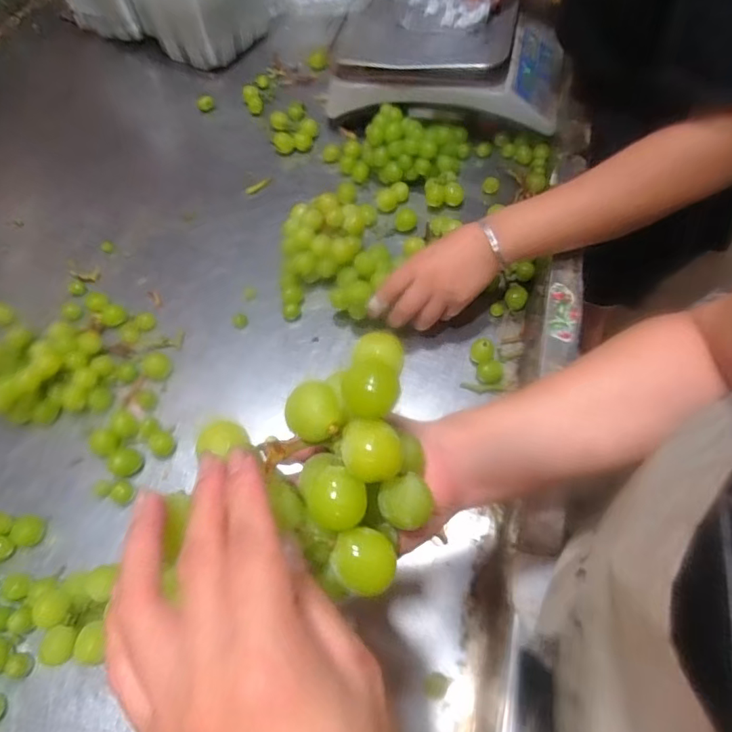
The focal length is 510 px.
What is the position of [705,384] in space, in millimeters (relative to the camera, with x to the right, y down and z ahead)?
(203, 11, 310)

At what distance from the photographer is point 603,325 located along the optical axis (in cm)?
91.4

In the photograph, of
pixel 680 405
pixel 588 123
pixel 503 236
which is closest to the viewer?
pixel 680 405

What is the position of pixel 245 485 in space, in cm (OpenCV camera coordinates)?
(-4.6, 4.5, 19.5)

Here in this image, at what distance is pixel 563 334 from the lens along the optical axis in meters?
0.488

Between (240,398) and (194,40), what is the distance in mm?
596

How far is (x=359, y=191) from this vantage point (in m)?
0.697

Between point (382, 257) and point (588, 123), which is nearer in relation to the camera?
point (382, 257)

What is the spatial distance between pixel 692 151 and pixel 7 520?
0.708m

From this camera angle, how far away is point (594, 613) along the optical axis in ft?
0.678

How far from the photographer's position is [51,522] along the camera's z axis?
500 millimetres

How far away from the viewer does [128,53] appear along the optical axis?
83.4cm

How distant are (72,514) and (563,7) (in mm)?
756

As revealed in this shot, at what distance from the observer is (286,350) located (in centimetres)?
58.6

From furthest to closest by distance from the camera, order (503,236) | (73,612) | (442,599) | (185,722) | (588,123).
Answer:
1. (588,123)
2. (503,236)
3. (442,599)
4. (73,612)
5. (185,722)

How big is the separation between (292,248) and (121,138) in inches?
15.18

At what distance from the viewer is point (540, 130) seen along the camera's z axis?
2.272 feet

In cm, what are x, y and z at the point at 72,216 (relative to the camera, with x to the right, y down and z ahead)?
(-42.0, -21.5, 72.0)

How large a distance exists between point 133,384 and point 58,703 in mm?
289

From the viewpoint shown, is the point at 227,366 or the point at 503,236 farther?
the point at 227,366

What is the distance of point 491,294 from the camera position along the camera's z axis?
0.615 meters

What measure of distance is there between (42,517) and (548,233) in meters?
0.566

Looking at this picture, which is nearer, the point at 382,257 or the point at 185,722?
the point at 185,722
